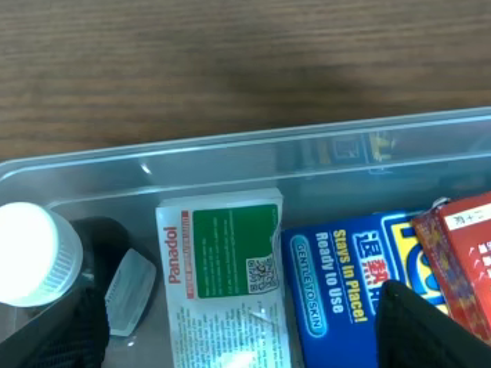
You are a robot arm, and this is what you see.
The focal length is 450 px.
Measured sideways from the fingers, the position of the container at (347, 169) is 4.9 centimeters to the right.
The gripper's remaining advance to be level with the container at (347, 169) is 9.1 centimeters.
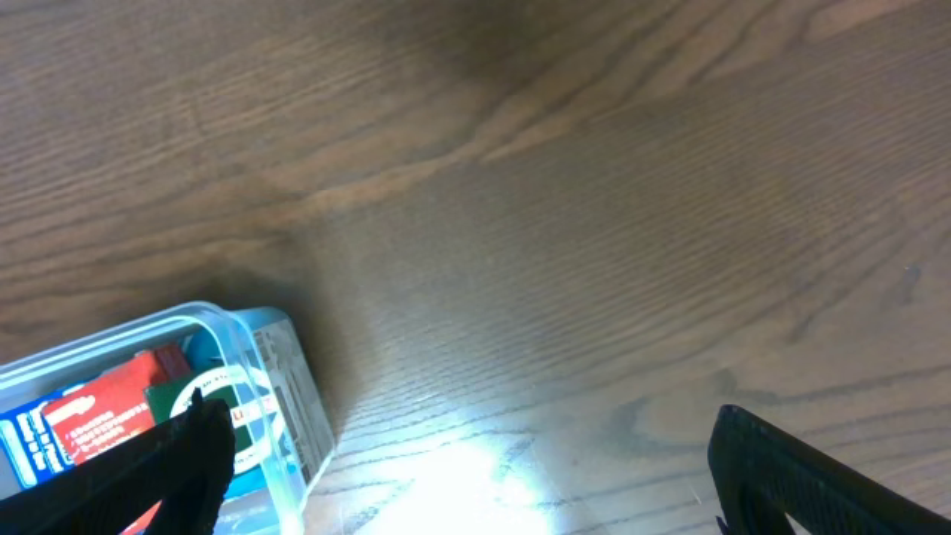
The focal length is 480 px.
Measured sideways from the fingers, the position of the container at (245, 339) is 11.8 centimeters to the left.
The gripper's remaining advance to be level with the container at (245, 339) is 13.9 centimeters.
